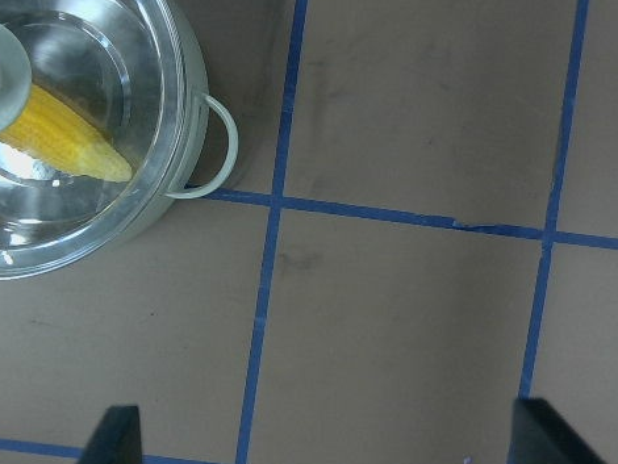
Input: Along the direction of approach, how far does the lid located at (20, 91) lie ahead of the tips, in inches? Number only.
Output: 7.4
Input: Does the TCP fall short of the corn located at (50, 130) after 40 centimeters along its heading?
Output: No.
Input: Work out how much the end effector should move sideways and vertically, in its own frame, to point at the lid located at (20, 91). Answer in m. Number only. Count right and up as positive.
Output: (-0.155, 0.096)
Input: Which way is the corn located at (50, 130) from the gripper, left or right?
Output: left
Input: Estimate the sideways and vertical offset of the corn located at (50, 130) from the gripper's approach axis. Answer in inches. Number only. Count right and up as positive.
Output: (-6.6, 2.9)
